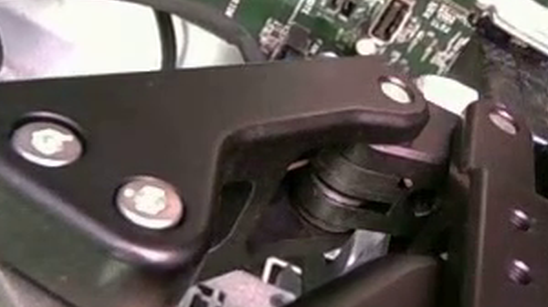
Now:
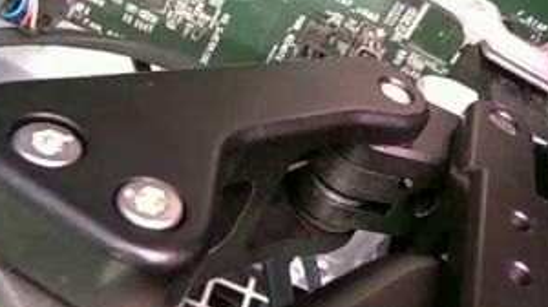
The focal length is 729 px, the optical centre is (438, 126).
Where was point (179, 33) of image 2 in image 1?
out of view
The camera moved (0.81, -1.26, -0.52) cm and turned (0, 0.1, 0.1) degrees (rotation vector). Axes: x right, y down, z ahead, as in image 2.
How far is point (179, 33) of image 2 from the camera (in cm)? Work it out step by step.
In image 1: out of view, so can't triangulate
Depth by eye ≈ 20.2 cm
